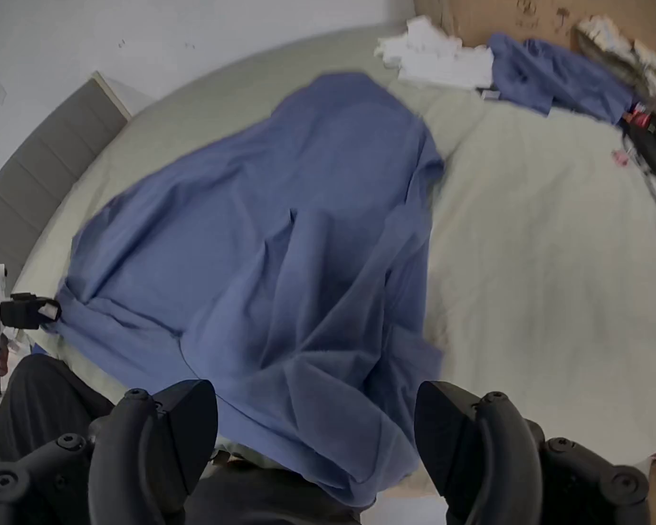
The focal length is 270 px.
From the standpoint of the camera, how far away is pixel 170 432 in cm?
6.6

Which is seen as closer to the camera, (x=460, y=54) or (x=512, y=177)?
(x=512, y=177)

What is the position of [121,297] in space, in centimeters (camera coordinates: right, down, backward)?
(-25.2, 4.1, -26.6)

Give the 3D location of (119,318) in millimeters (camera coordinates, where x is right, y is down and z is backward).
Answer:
(-239, 63, -246)

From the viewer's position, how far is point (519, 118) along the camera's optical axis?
0.854 ft

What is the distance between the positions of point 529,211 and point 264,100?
482mm

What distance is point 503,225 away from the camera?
19.4cm

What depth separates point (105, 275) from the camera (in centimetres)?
28.9

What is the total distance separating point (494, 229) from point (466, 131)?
0.145 m

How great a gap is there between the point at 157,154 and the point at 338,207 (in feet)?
1.619

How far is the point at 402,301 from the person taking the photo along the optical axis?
0.575 ft

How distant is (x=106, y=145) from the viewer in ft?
3.236

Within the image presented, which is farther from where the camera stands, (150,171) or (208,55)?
(208,55)

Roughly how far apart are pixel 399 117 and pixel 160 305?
0.347 meters

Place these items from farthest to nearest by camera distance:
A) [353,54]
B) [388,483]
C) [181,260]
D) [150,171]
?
[353,54]
[150,171]
[181,260]
[388,483]

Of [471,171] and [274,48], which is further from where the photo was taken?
[274,48]

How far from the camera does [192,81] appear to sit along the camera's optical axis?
975mm

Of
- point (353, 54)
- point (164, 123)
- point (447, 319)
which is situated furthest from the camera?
point (164, 123)

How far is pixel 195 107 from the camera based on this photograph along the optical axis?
24.07 inches

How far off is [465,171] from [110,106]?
166.9 cm

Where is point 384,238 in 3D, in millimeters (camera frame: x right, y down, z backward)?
(42, -18, -198)

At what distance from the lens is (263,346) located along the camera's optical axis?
0.188 metres

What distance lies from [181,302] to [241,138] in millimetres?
258
